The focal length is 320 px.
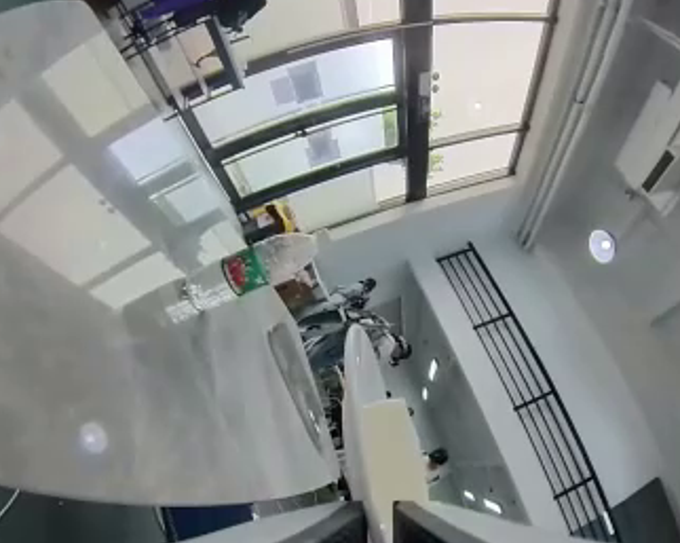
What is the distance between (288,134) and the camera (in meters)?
4.09

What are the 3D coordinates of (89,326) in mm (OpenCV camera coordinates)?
(-248, 42, 275)

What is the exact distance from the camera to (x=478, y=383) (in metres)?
4.72

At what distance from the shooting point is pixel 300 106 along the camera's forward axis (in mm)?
3877

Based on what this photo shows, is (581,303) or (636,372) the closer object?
(636,372)

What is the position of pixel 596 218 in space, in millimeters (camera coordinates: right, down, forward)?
(4905, -1265, 5192)

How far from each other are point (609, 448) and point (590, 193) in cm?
482.8

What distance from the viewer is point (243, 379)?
58.1cm

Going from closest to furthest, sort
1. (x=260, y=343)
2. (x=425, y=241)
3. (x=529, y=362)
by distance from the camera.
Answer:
(x=260, y=343)
(x=529, y=362)
(x=425, y=241)

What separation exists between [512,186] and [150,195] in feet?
20.11

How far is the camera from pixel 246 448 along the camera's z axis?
1.505ft

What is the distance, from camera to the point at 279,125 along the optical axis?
12.998 feet

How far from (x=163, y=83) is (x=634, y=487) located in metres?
8.73

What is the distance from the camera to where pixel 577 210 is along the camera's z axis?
18.573 feet

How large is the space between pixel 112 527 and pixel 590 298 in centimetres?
735.3

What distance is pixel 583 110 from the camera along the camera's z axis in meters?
3.74

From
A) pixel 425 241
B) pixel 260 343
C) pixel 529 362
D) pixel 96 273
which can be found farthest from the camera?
pixel 425 241

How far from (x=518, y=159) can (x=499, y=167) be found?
0.38 meters

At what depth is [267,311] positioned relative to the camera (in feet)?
3.13

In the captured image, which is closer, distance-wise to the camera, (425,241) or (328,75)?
(328,75)

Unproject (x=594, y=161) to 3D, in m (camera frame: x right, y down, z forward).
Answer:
(4.507, -2.243, 4.827)

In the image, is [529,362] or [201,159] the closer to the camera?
[201,159]

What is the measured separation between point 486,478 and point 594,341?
3491mm
